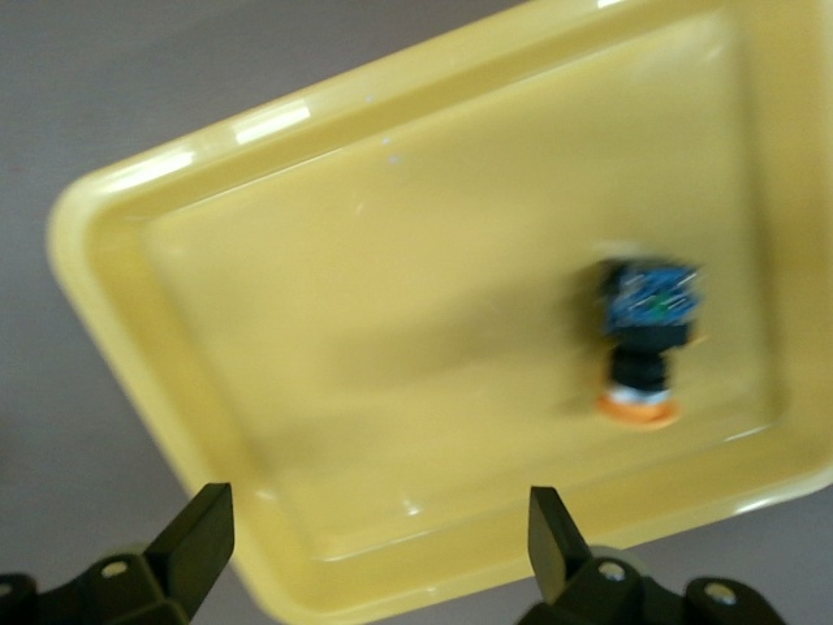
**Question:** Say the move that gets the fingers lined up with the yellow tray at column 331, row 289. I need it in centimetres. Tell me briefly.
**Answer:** Approximately 3.2 cm to the left and 6.2 cm up.

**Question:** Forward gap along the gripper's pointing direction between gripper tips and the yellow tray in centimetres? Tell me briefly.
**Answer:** Approx. 9.2 cm.

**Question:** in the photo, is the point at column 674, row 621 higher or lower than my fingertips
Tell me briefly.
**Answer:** The point at column 674, row 621 is lower in the photo.

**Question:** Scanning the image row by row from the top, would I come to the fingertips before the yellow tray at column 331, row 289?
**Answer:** No.

